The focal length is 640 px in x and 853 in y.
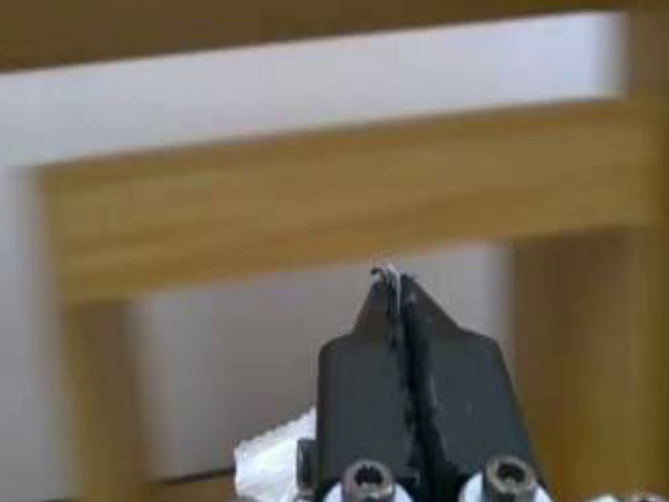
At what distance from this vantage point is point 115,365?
26.61 inches

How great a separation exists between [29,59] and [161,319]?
39.6 centimetres

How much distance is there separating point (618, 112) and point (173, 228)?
1.364 feet

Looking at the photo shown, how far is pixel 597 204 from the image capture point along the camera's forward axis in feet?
2.04

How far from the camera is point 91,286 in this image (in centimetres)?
54.5

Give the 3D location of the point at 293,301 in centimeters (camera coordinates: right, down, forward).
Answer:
(-7.0, 6.5, 107.7)

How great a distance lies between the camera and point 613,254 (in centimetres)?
65.7

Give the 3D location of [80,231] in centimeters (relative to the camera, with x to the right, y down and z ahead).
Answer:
(-21.2, -1.1, 54.1)

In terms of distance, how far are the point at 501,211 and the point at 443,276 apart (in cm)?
52.8

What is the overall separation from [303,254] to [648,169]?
13.66 inches

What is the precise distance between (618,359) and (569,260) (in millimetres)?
113

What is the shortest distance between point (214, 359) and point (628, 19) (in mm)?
704

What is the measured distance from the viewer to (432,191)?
0.59 m

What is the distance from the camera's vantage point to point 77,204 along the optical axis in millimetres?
538

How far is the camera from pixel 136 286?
551 millimetres

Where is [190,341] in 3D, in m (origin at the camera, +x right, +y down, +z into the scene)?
(-0.236, 0.113, 1.044)

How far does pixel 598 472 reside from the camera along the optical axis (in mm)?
714

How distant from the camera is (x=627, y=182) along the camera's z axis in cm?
62.5
